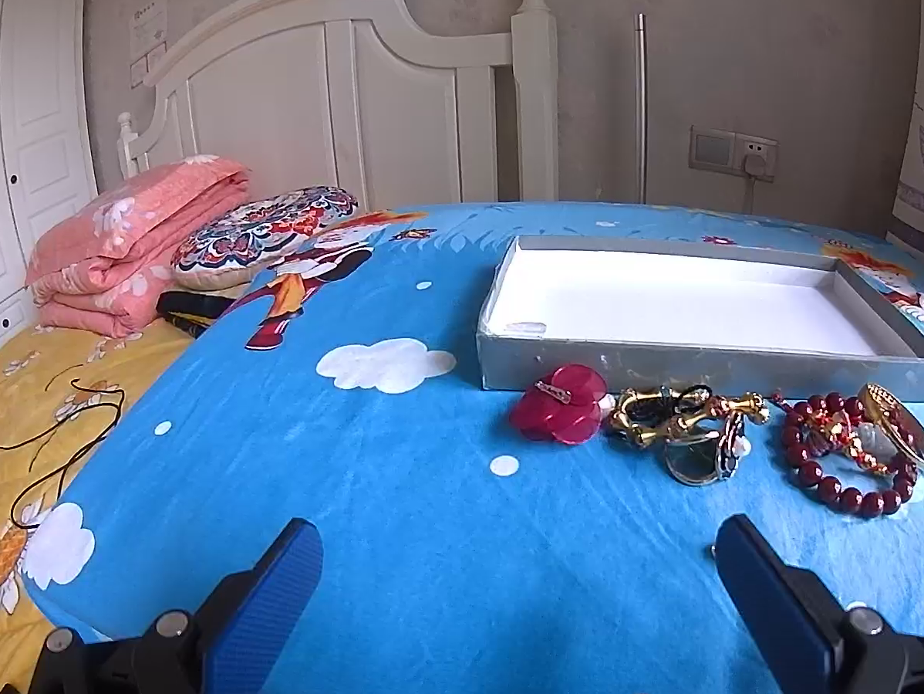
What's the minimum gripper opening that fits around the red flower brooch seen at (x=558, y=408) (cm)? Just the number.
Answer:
3.7
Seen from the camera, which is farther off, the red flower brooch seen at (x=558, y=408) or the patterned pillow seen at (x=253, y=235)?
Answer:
patterned pillow
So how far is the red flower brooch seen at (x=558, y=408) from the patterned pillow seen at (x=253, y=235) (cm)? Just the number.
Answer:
69.0
